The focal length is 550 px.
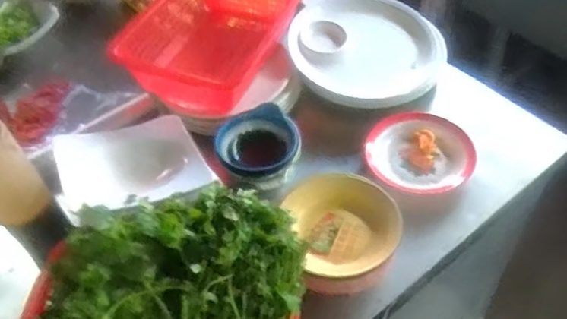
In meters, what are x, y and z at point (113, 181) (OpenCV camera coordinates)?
(-0.234, 0.031, 0.761)

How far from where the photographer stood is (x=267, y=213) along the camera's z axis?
0.62m

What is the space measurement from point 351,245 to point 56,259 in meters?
0.35

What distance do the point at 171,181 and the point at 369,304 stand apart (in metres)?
0.29

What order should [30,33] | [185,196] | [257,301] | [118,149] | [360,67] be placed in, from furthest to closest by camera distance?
[30,33]
[360,67]
[118,149]
[185,196]
[257,301]

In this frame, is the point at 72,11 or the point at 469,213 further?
the point at 72,11

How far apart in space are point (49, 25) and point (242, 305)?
0.84 metres

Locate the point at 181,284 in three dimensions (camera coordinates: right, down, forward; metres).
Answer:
(-0.110, 0.134, 0.594)

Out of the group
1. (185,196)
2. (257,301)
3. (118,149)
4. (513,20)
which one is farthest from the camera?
(513,20)

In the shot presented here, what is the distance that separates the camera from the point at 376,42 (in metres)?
0.97

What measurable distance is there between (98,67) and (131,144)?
48.8cm

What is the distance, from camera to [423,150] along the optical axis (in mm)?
826

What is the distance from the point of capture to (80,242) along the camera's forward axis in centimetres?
62.5

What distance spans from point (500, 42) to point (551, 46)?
172 millimetres

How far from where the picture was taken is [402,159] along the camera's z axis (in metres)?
0.83

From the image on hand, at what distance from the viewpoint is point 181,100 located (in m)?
0.87

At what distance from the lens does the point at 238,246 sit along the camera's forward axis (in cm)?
59.1

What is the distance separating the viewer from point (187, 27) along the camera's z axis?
1.01 metres

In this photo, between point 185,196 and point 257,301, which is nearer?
point 257,301

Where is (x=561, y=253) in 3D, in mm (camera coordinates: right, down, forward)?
(776, 262, 1544)

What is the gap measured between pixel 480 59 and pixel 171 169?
149.5cm

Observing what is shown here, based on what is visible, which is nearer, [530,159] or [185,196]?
[185,196]

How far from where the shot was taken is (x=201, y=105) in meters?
0.86
